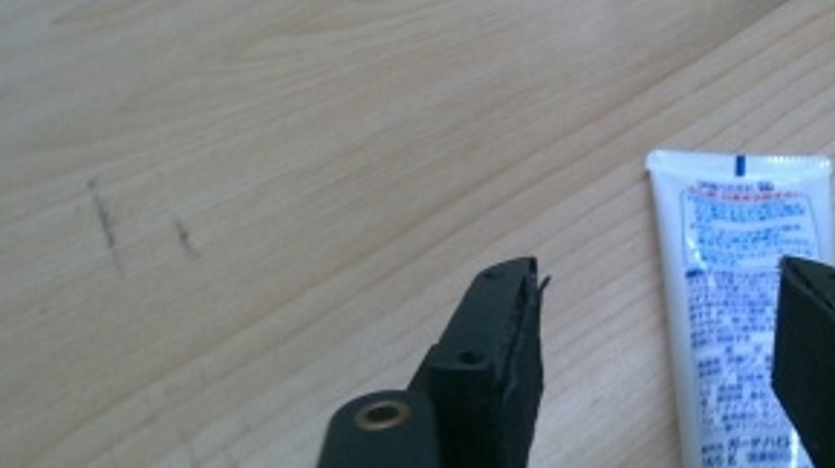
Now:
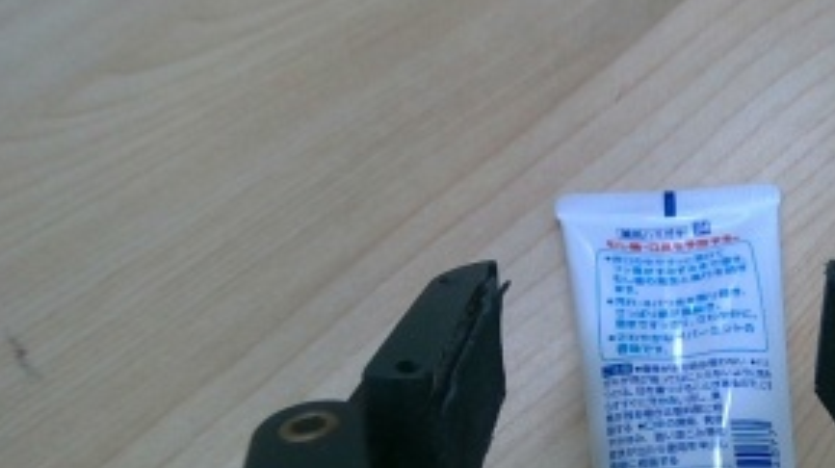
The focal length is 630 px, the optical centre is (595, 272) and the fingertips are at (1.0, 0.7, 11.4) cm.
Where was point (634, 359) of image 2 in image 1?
[712, 266]
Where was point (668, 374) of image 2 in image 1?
[742, 278]
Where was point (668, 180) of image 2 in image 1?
[740, 149]
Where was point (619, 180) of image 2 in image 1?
[699, 146]
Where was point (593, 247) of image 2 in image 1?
[677, 190]
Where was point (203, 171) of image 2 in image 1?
[351, 111]
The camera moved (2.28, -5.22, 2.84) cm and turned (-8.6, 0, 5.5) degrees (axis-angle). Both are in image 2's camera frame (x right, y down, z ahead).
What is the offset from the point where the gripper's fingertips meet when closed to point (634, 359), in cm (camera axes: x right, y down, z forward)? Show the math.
Same point in image 1: (712, 266)
Lens distortion: small
Corrected for the turn = (712, 266) rotated by (8.6, 0, -5.5) degrees = (708, 159)
Disparity in y = 159 - 359 = -200 px
Pixels from centre = 159 - 272 = -113 px
Depth = (focal length * move down - pixels from centre * move ahead) / disparity = (630 * (-5.22) - (-113) * 2.84) / (-200) = (-3288.6 - (-320.92)) / (-200) = -2967.68 / (-200) = 14.8 cm
Right of the camera = (x - centre x) * depth / focal length = (634 - 595) * 14.8 / 630 = 0.9 cm
Down from the camera = (y - centre y) * depth / focal length = (359 - 272) * 14.8 / 630 = 2.0 cm
Offset = (right, down, depth) - fingertips = (0.9, 2.0, 14.8) - (1.0, 0.7, 11.4) = (-0.1, 1.3, 3.4) cm
If I closed now, would that point be between the fingertips? no
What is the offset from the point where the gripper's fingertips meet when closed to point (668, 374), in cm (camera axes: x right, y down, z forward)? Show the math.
Same point in image 1: (742, 278)
Lens distortion: small
Corrected for the turn = (742, 278) rotated by (8.6, 0, -5.5) degrees = (739, 169)
Disparity in y = 169 - 374 = -205 px
Pixels from centre = 169 - 272 = -103 px
Depth = (focal length * move down - pixels from centre * move ahead) / disparity = (630 * (-5.22) - (-103) * 2.84) / (-205) = (-3288.6 - (-292.52)) / (-205) = -2996.08 / (-205) = 14.6 cm
Right of the camera = (x - centre x) * depth / focal length = (668 - 595) * 14.6 / 630 = 1.7 cm
Down from the camera = (y - centre y) * depth / focal length = (374 - 272) * 14.6 / 630 = 2.4 cm
Offset = (right, down, depth) - fingertips = (1.7, 2.4, 14.6) - (1.0, 0.7, 11.4) = (0.7, 1.7, 3.2) cm
If I closed now, would that point be between the fingertips? no
